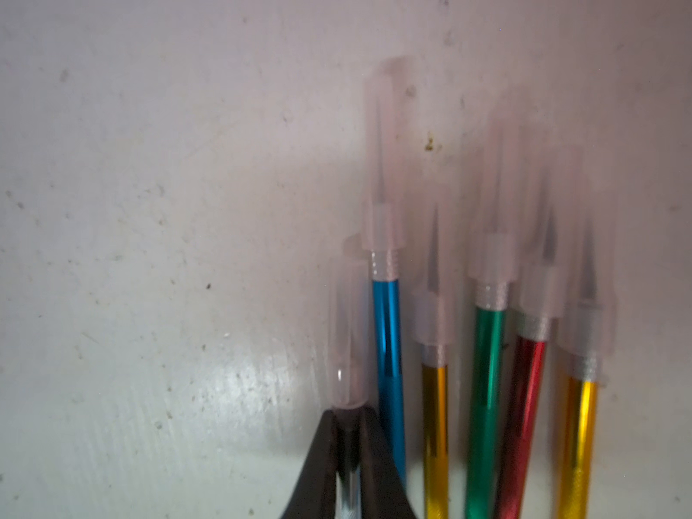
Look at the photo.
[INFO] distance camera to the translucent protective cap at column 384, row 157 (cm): 8.5
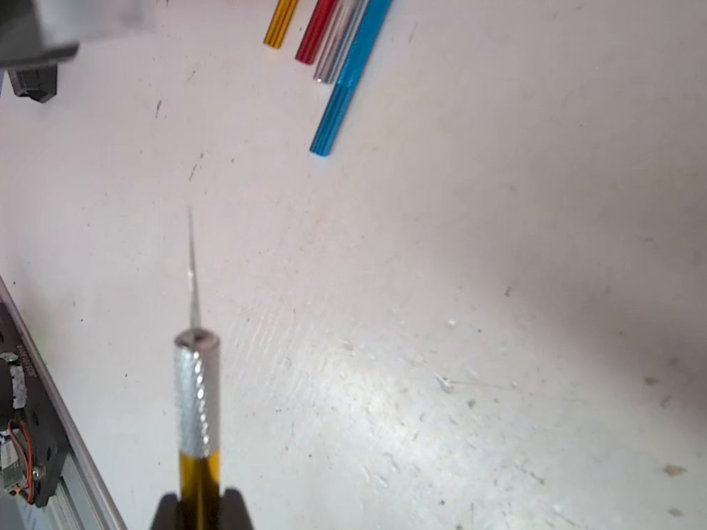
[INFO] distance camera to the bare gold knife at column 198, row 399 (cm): 7.6
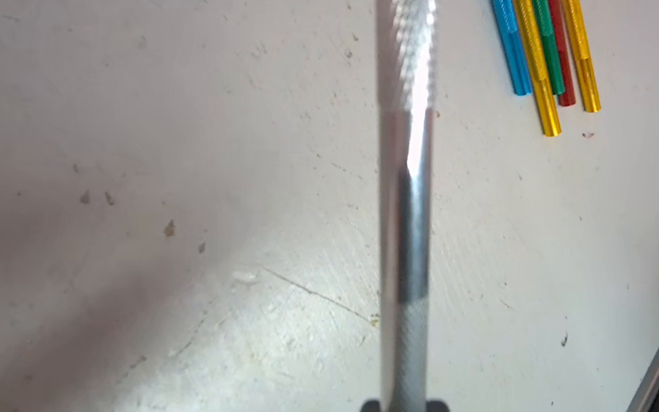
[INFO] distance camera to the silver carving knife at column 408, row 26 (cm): 6.4
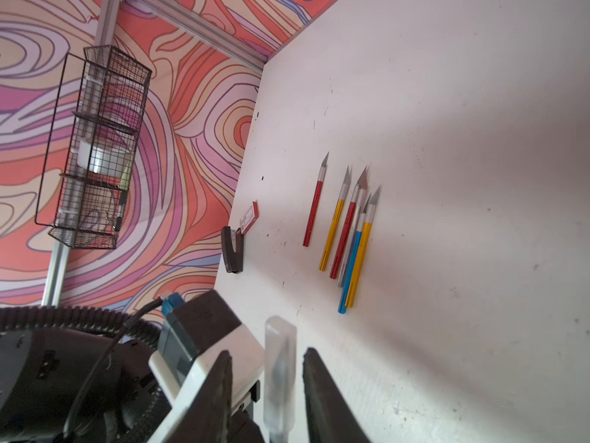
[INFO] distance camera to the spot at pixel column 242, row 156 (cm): 74.7
